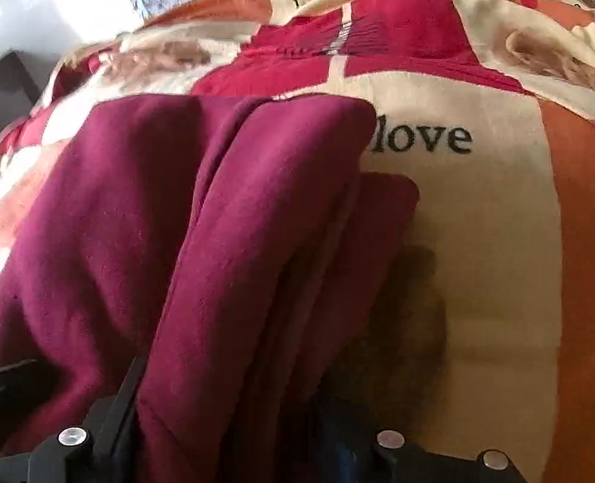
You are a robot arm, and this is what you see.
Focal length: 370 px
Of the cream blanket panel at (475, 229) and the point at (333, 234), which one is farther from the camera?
the cream blanket panel at (475, 229)
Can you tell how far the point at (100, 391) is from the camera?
~10.9 cm
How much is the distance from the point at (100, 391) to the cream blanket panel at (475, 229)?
~16.7 cm
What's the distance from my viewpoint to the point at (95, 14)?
~117.3 cm
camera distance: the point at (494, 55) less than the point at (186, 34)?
yep
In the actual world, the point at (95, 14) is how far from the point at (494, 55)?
~155.6 cm
